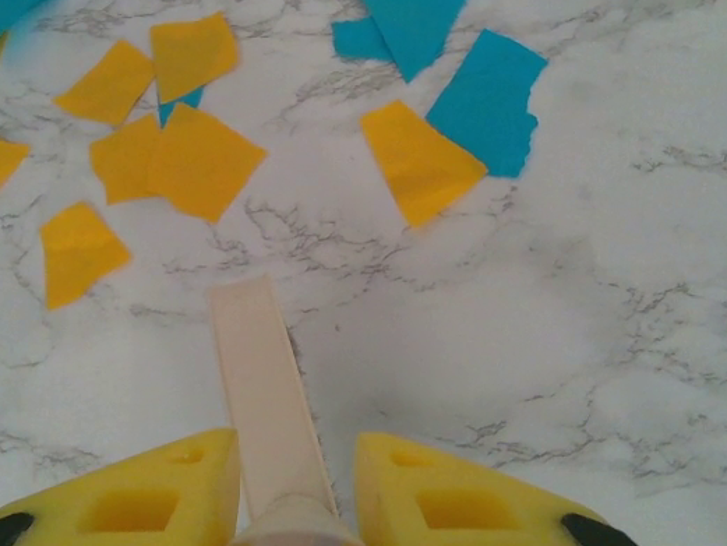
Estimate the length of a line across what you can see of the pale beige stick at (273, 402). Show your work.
Actual size ≈ 2.0 cm
Edges: (231, 412), (304, 395)
Size in the image = sqrt((304 - 231)^2 + (412 - 395)^2) = 75 px
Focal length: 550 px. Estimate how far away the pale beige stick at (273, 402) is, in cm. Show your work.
Distance from the camera = focal length * actual size / size in the image = 550 * 2.0 / 75 = 14.7 cm
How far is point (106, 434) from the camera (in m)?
0.27
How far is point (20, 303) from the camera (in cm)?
30.4
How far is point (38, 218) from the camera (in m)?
0.32
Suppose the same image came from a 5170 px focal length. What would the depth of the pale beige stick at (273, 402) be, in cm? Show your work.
Distance from the camera = focal length * actual size / size in the image = 5170 * 2.0 / 75 = 137.9 cm
